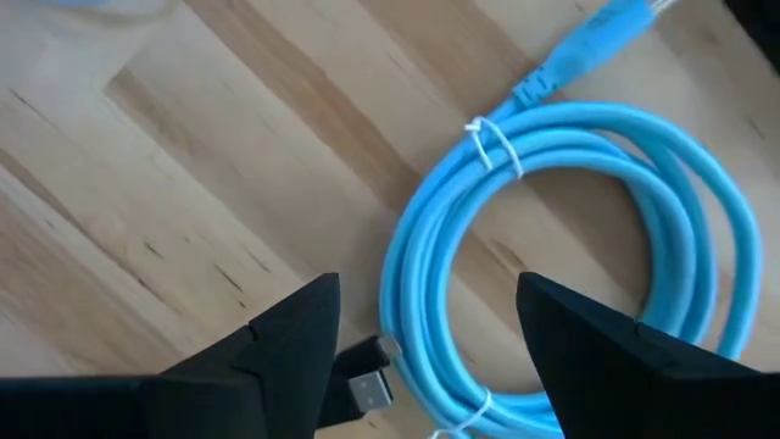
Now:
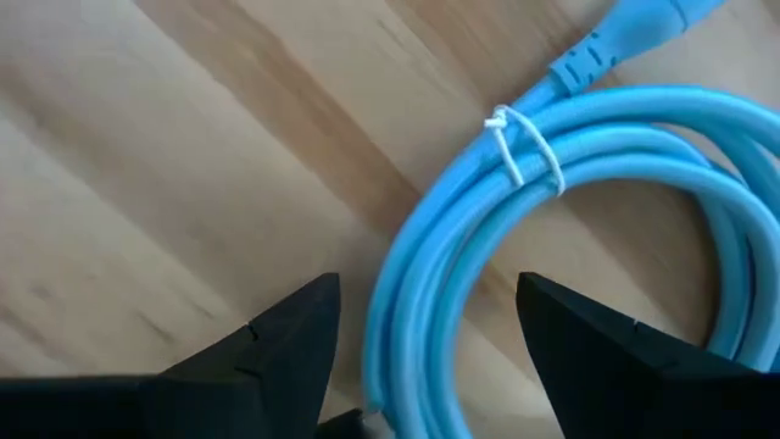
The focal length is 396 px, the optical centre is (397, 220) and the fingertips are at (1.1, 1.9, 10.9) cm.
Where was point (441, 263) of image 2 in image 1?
[436, 227]
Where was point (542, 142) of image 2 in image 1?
[505, 141]
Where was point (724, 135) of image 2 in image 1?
[638, 138]
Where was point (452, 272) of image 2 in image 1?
[444, 236]
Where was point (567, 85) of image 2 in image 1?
[523, 102]
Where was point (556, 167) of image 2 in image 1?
[515, 158]
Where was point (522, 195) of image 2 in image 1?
[493, 177]
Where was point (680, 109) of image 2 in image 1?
[602, 119]
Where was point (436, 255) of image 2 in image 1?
[432, 222]
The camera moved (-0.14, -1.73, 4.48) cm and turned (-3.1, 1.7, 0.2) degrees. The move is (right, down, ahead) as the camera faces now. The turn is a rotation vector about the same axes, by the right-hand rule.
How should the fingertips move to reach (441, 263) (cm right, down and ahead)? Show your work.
In image 1: (436, 227)
Lens distortion: small
With the camera's turn undone = (436, 227) rotated by (3.1, -1.7, -0.2) degrees = (424, 205)
Shift in y = 205 - 263 = -58 px
Pixels from centre = 205 - 220 = -15 px
Depth = (focal length × move down - pixels from centre × move ahead) / shift = (396 × (-1.73) - (-15) × 4.48) / (-58) = (-685.08 - (-67.2)) / (-58) = -617.88 / (-58) = 10.7 cm
Right of the camera = (x - centre x) × depth / focal length = (441 - 397) × 10.7 / 396 = 1.2 cm
Down from the camera = (y - centre y) × depth / focal length = (263 - 220) × 10.7 / 396 = 1.2 cm
From the fingertips = (right, down, depth) - fingertips = (1.2, 1.2, 10.7) - (1.1, 1.9, 10.9) = (0.1, -0.7, -0.2) cm
Would closing now pinch that exact spot? yes
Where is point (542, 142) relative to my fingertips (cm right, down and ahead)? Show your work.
In image 1: (505, 141)
Lens distortion: small
With the camera's turn undone = (505, 141) rotated by (3.1, -1.7, -0.2) degrees = (493, 119)
Shift in x = 493 - 542 = -49 px
Pixels from centre = 493 - 397 = 96 px
Depth = (focal length × move right - pixels from centre × move ahead) / shift = (396 × (-0.14) - 96 × 4.48) / (-49) = (-55.44 - 430.08) / (-49) = -485.52 / (-49) = 9.9 cm
Right of the camera = (x - centre x) × depth / focal length = (542 - 397) × 9.9 / 396 = 3.6 cm
Down from the camera = (y - centre y) × depth / focal length = (142 - 220) × 9.9 / 396 = -2.0 cm
From the fingertips = (right, down, depth) - fingertips = (3.6, -2.0, 9.9) - (1.1, 1.9, 10.9) = (2.5, -3.9, -1.0) cm
Would closing now pinch that exact spot? no
